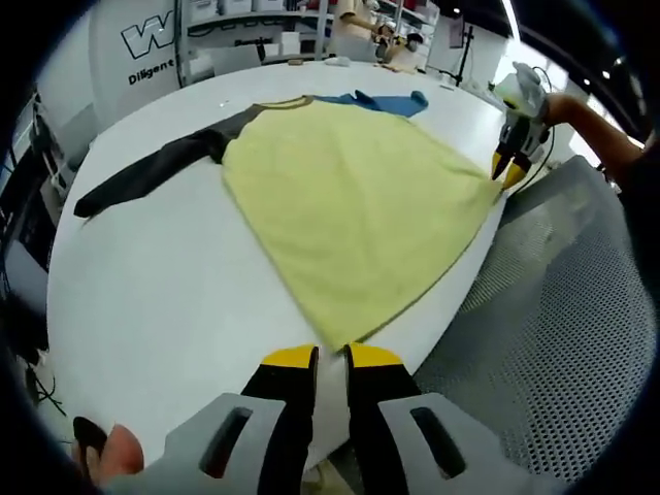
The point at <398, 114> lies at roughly 38.8 centimeters from the camera.
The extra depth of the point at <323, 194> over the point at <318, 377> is 9.3 centimeters.
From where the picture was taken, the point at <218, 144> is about 23.9 centimeters away.
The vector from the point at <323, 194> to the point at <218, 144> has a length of 16.9 centimeters.
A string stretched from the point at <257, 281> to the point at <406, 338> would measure 11.8 centimeters.
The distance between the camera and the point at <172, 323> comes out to 12.6 centimeters.
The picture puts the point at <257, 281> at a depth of 15.7 centimeters.
